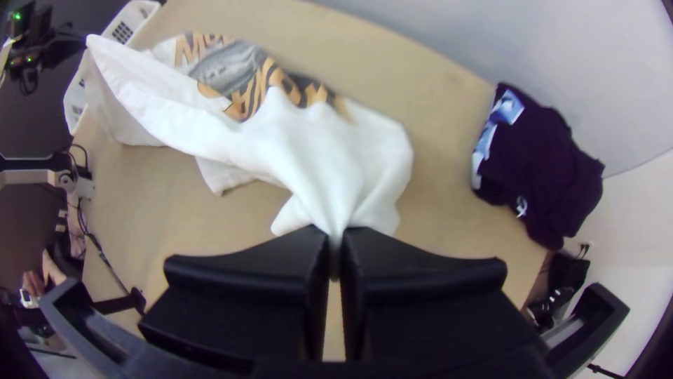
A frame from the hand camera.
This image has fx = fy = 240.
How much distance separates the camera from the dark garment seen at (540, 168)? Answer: ~10.2 in.
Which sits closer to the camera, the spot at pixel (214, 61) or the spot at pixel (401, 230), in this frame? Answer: The spot at pixel (401, 230).
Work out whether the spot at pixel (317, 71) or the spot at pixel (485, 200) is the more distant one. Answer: The spot at pixel (317, 71).
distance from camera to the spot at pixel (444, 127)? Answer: ~14.0 in.
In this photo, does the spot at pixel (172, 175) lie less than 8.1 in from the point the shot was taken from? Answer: No.
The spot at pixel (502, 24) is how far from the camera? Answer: ~13.4 in.
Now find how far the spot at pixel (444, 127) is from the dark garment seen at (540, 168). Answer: ~6.7 in.
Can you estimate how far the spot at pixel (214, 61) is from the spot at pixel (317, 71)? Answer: ~8.1 in.
